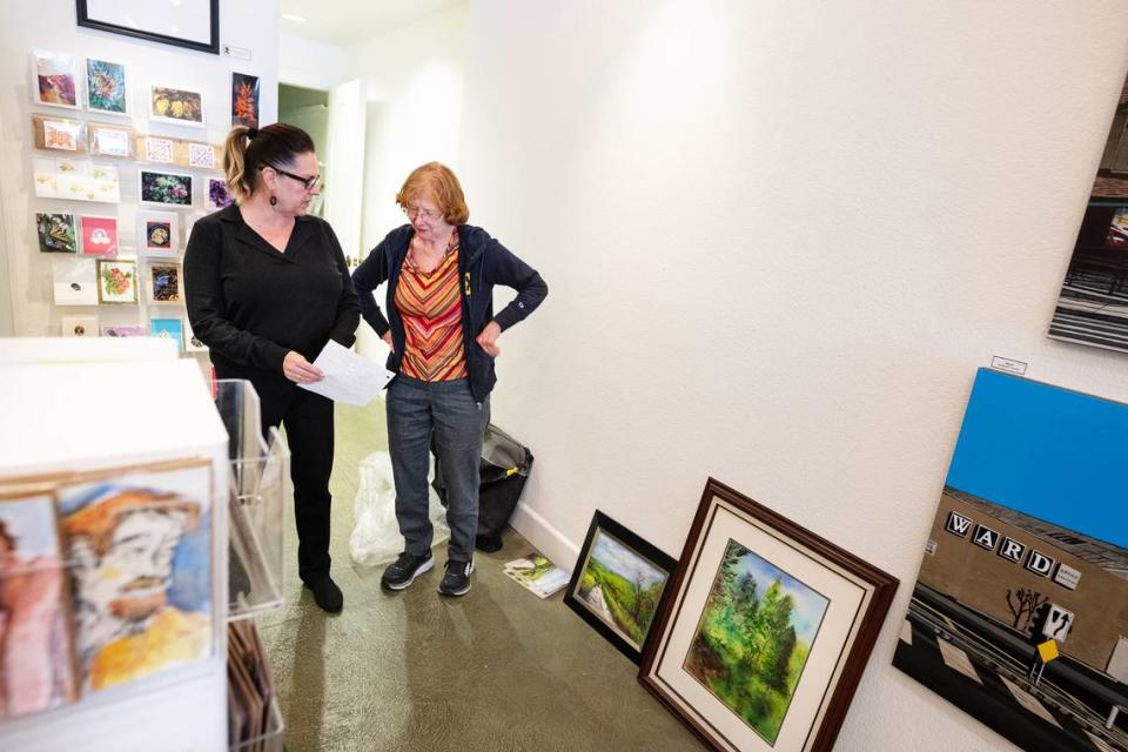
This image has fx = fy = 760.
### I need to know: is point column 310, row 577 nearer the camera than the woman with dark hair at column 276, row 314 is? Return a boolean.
false

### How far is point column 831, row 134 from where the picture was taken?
Judging by eye, point column 831, row 134 is 218 cm from the camera.

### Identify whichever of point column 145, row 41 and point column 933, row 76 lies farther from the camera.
Of point column 145, row 41 and point column 933, row 76, the one sitting further away is point column 145, row 41.

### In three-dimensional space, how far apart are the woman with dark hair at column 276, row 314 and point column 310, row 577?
The woman with dark hair at column 276, row 314 and point column 310, row 577 are 105 cm apart.

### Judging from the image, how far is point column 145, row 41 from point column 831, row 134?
The segment joining point column 145, row 41 and point column 831, row 134 has a length of 261 cm.

